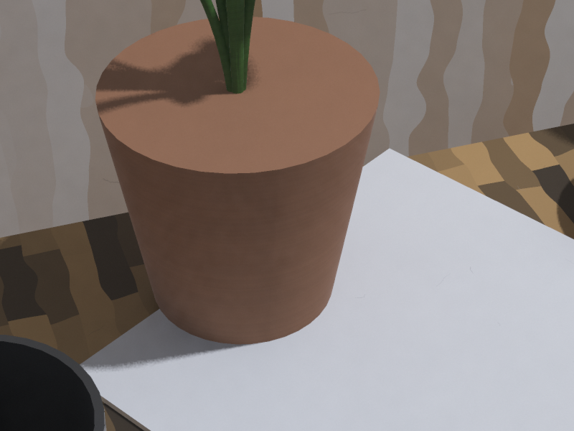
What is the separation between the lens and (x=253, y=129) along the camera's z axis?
1.824 ft

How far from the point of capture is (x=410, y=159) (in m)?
0.713

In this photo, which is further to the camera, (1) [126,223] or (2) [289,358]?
(1) [126,223]

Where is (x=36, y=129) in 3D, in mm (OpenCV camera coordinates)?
(-141, -48, 822)

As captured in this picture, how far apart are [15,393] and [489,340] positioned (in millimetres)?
219

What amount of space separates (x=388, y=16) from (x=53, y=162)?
0.697 ft

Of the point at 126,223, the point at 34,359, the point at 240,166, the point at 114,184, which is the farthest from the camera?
the point at 114,184

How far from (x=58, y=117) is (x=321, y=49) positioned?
0.866 feet

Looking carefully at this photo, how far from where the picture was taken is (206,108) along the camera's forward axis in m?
0.567

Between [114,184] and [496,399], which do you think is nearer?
[496,399]

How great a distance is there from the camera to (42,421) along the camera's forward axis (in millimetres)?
484

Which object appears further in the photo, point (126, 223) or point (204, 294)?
point (126, 223)

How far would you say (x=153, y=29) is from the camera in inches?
31.80

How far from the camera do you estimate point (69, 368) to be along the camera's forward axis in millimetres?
456

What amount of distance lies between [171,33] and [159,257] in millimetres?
96

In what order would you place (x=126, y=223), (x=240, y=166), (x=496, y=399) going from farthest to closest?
(x=126, y=223) → (x=496, y=399) → (x=240, y=166)

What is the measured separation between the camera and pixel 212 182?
538 mm

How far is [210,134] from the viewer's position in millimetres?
553

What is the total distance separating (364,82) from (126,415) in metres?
0.162

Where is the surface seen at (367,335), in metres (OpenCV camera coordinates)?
(0.034, 0.050, 0.614)

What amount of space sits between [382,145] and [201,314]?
1.100 feet

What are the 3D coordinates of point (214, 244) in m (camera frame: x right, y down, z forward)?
(-0.028, 0.011, 0.564)

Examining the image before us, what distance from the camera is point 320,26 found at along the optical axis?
842 mm
